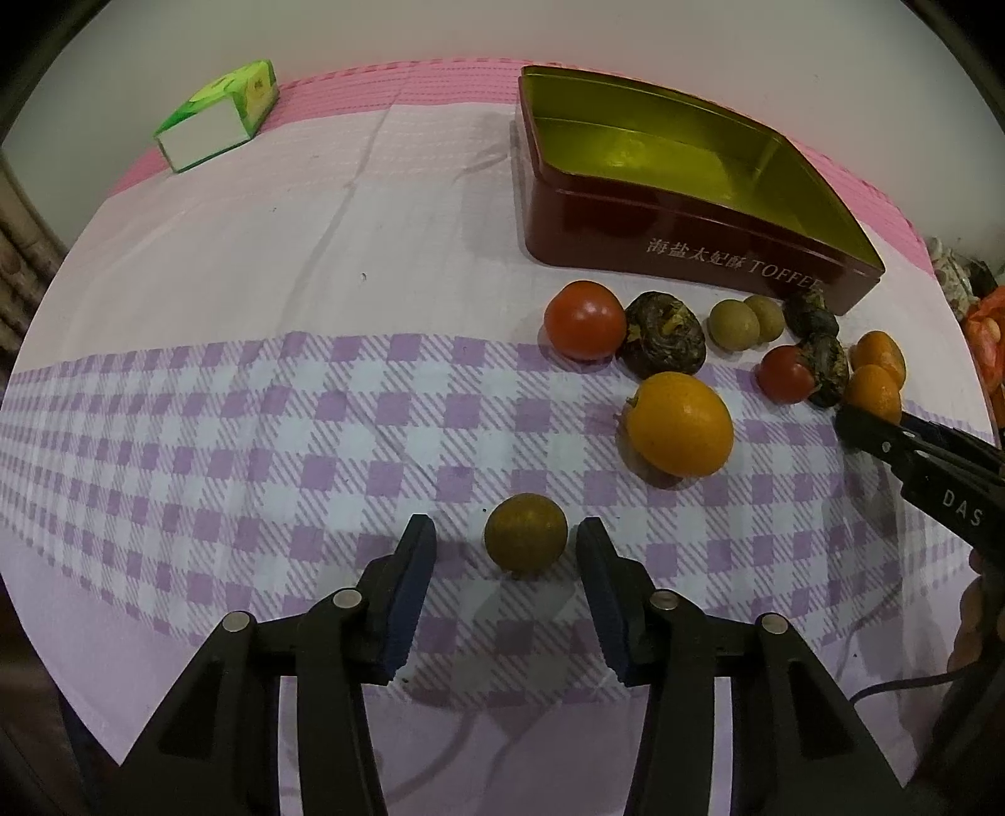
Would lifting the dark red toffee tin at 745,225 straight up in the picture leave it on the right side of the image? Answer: Yes.
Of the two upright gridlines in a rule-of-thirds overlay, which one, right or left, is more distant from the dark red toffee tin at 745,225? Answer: Left.
